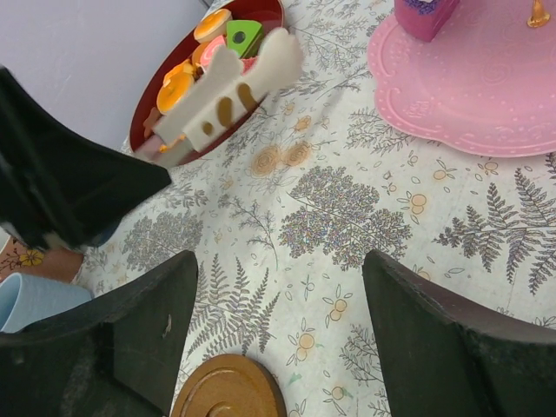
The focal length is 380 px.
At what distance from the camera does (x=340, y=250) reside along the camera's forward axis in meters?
0.294

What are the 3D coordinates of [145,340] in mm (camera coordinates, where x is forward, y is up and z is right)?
(95, -34, -34)

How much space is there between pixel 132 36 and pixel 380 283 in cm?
72.4

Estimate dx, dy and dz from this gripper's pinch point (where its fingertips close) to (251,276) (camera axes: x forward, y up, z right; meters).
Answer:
(0.189, -0.041, -0.024)

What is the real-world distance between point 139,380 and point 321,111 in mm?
336

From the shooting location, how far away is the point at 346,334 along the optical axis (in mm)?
260

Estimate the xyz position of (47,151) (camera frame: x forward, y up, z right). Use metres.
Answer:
(0.210, 0.032, -0.129)

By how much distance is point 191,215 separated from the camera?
1.438 feet

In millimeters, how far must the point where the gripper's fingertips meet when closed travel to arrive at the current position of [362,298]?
138

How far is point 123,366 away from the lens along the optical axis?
0.082m

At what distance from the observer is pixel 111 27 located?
664 mm

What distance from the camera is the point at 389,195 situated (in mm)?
291

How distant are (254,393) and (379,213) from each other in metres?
0.162

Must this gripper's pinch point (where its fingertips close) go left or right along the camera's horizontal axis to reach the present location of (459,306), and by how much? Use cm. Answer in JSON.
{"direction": "right", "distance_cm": 4.2}

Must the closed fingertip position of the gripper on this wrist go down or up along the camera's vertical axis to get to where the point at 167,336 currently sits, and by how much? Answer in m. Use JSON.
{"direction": "down", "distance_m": 0.018}

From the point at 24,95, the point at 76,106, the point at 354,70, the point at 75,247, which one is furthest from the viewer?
the point at 76,106

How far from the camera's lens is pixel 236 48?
477mm

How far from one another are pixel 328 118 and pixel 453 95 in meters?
0.119

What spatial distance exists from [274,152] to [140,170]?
0.569 ft

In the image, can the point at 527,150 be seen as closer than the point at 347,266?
Yes

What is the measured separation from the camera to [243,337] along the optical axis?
31.1cm

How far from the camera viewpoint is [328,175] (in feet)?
1.112

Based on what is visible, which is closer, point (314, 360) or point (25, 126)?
point (25, 126)

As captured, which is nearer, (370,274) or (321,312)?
(370,274)

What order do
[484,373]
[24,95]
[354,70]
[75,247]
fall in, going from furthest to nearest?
[354,70]
[75,247]
[24,95]
[484,373]

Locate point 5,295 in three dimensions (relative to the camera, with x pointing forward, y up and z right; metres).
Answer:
(0.453, -0.106, -0.331)

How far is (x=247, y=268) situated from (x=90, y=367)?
0.913ft
